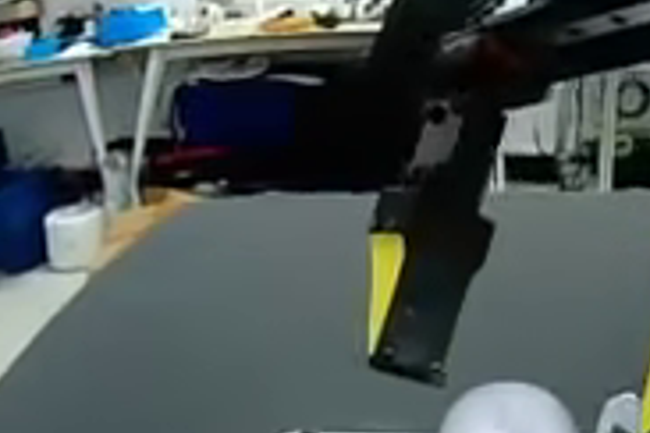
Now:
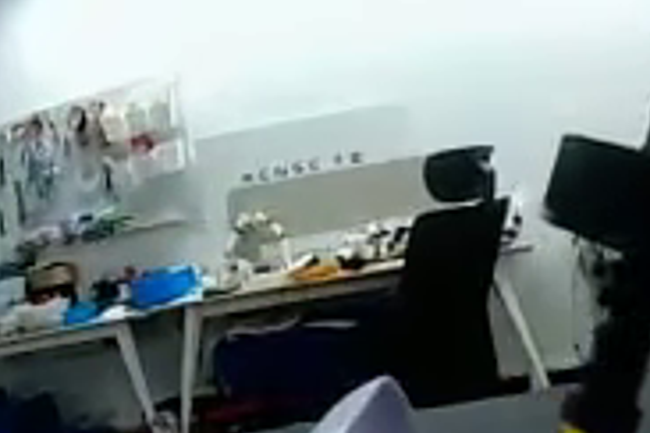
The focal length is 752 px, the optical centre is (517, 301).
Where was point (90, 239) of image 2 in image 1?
out of view
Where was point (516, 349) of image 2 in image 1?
hidden
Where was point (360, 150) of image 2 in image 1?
out of view
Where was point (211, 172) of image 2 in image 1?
out of view
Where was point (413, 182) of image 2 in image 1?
out of view
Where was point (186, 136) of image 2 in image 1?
out of view
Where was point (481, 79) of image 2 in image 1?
out of view
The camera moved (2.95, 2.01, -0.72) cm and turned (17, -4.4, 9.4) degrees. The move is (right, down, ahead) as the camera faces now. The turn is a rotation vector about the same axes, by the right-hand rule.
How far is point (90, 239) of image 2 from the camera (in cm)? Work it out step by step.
In image 1: out of view, so can't triangulate
Estimated depth ≈ 302.5 cm
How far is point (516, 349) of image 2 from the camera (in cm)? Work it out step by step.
In image 1: hidden, so can't triangulate
Estimated depth ≈ 306.5 cm
